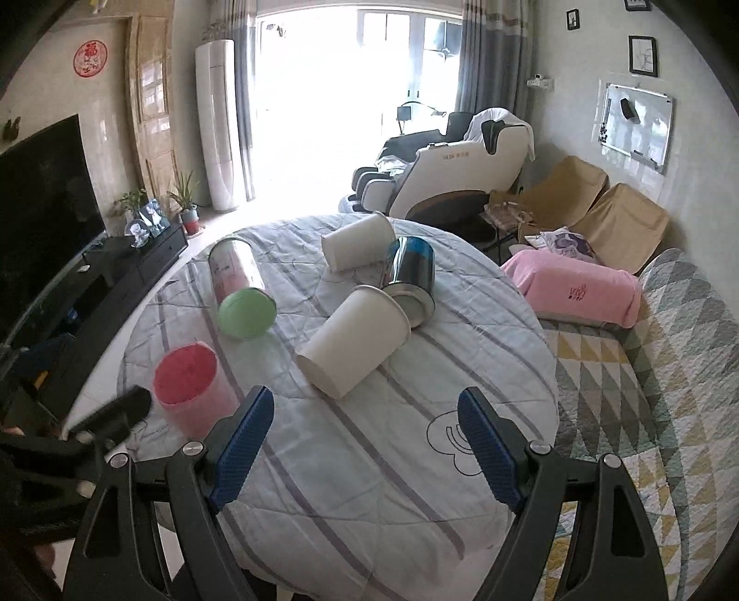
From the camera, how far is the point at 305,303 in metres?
0.345

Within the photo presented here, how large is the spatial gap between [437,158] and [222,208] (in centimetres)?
200.6

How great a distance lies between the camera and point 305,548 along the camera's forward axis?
0.150 meters

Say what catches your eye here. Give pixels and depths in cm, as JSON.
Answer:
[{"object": "blue tin", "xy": [411, 273], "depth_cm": 29.8}]

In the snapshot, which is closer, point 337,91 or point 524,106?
point 524,106

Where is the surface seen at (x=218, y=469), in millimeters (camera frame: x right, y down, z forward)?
(-41, 42, 64)

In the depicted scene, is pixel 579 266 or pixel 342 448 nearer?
pixel 342 448

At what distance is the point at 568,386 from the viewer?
64.3cm

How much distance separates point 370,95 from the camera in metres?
2.160

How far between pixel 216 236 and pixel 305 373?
2.173 meters

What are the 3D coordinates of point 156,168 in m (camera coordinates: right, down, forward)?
(-1.614, -1.155, 1.550)

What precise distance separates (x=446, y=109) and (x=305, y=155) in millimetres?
1574

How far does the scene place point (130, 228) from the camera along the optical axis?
130.9cm

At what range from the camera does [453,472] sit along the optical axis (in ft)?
0.643

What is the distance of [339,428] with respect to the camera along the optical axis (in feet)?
0.745

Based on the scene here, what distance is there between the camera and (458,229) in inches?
72.96

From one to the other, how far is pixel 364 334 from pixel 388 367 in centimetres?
6.0

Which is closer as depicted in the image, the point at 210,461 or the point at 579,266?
the point at 210,461
